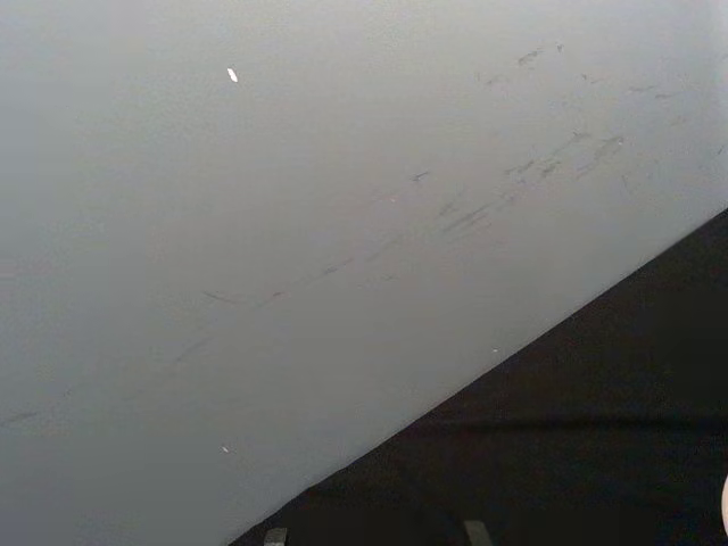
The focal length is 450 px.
### In this image, which is closer: the spot at pixel x=283, y=474 or the spot at pixel x=17, y=165?
spot at pixel x=17, y=165

### Tell me how far into the scene the spot at pixel x=446, y=273 sits, measured from the camera. (Unit: metres) A rough figure will do. Number only.
0.44

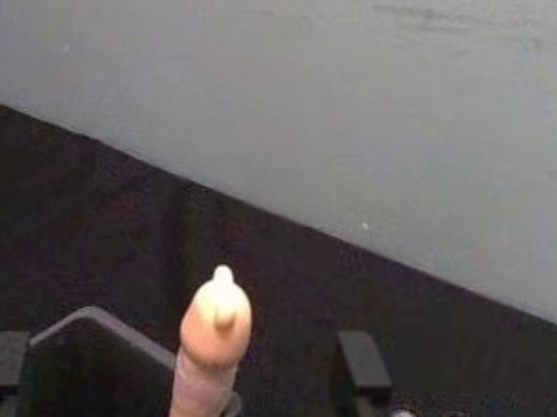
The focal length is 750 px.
### In this image, which is closer: the spot at pixel x=76, y=271 or the spot at pixel x=179, y=368?
spot at pixel x=179, y=368

### Tell me how far into the scene the spot at pixel x=263, y=402 sits, measured from the camera. (Unit: metres) A rough figure will do. Number only.
0.40

